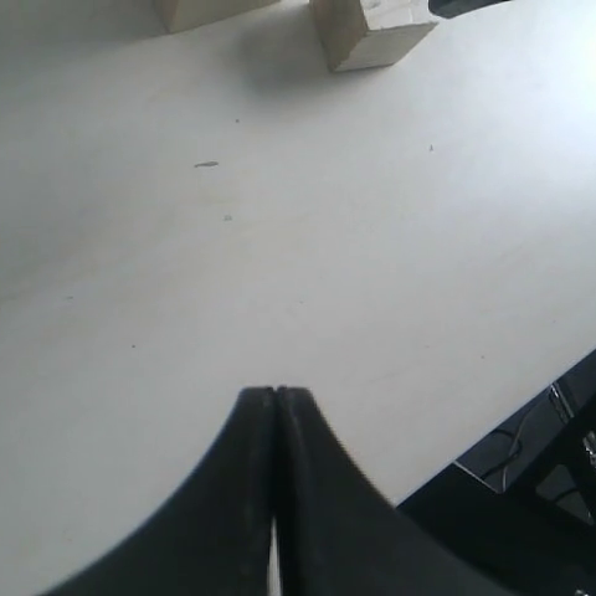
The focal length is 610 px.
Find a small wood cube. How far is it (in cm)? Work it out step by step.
Position in the image: (366, 34)
Edge pixels: (319, 36), (425, 36)
Size in pixels = 425 - 319 = 106 px
Actual size ~ 6.2 cm
Distance = focal length * actual size / size in pixels = 610 * 6.2 / 106 = 35.7 cm
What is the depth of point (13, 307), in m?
0.292
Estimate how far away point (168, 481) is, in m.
0.301
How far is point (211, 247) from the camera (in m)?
0.331
